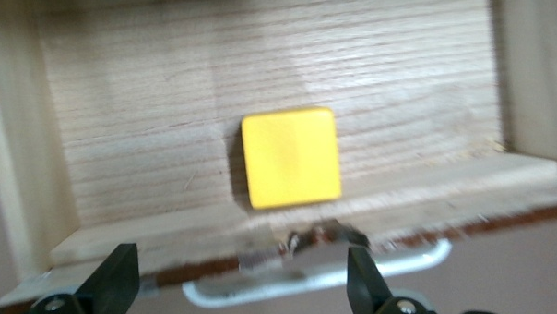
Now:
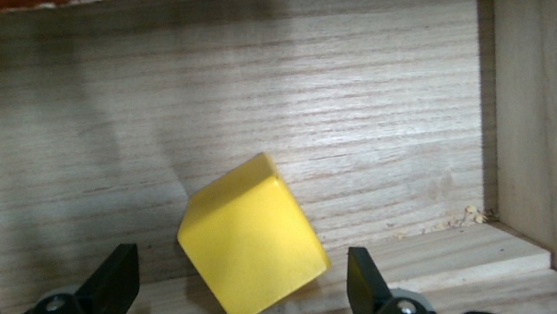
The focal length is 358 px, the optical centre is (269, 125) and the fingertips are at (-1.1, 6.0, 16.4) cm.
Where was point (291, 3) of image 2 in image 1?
out of view
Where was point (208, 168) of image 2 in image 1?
[267, 106]
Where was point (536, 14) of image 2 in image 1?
out of view
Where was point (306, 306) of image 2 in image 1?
[353, 204]
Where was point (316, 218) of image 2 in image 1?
[357, 147]
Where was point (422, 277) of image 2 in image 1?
[450, 183]
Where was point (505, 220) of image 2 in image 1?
[519, 146]
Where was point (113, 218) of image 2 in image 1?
[192, 148]
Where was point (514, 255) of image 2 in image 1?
[527, 166]
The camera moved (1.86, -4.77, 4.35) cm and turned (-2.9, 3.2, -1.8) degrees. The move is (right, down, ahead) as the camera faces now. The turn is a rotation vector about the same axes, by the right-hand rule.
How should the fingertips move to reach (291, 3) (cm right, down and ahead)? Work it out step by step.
Same point in image 1: out of view, so can't triangulate
Estimated depth ≈ 18.3 cm
Right of the camera = (x − centre x) × depth ÷ focal length = (291 − 269) × 18.3 ÷ 358 = 1.1 cm
Down from the camera = (y − centre y) × depth ÷ focal length = (3 − 125) × 18.3 ÷ 358 = -6.2 cm
From the fingertips = (right, down, depth) − fingertips = (1.1, -6.2, 18.3) − (-1.1, 6.0, 16.4) = (2.2, -12.2, 1.9) cm
Between the fingers? no
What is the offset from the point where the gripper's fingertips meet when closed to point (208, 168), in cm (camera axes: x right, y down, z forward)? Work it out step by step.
Same point in image 1: (267, 106)
Lens distortion: small
With the camera's turn undone = (267, 106) rotated by (2.9, -3.2, 1.8) degrees = (248, 87)
Disparity in y = 87 − 168 = -81 px
Pixels from centre = 87 − 125 = -38 px
Depth = (focal length × move down − pixels from centre × move ahead) ÷ disparity = (358 × (-4.77) − (-38) × 4.35) ÷ (-81) = (-1707.66 − (-165.3)) ÷ (-81) = -1542.36 ÷ (-81) = 19.0 cm
Right of the camera = (x − centre x) × depth ÷ focal length = (208 − 269) × 19.0 ÷ 358 = -3.2 cm
Down from the camera = (y − centre y) × depth ÷ focal length = (168 − 125) × 19.0 ÷ 358 = 2.3 cm
From the fingertips = (right, down, depth) − fingertips = (-3.2, 2.3, 19.0) − (-1.1, 6.0, 16.4) = (-2.1, -3.7, 2.6) cm
Between the fingers? no
